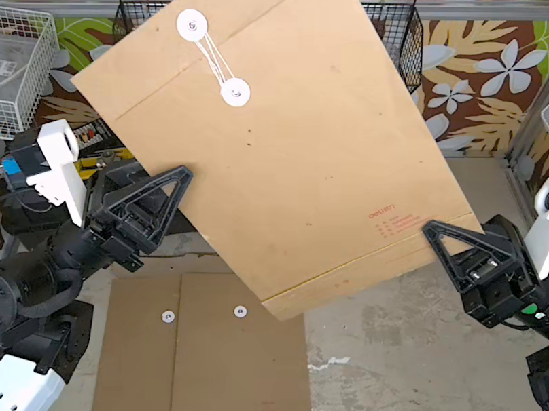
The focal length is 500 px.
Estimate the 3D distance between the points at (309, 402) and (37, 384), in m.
0.53
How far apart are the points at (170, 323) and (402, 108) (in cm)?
68.1
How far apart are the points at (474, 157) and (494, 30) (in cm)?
33.9
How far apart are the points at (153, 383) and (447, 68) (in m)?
0.88
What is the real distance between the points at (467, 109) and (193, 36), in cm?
94.3
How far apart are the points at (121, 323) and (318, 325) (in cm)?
37.4
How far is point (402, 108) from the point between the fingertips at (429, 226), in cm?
12.4
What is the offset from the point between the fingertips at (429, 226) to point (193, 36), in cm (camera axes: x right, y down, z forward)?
-21.4, -15.5, -7.3
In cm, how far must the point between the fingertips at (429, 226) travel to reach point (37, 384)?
39.6
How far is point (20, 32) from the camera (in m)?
0.95
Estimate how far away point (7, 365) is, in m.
0.47
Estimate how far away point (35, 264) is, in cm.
44.6
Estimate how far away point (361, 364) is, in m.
0.90
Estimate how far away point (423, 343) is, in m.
0.93
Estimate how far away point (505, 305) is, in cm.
46.2
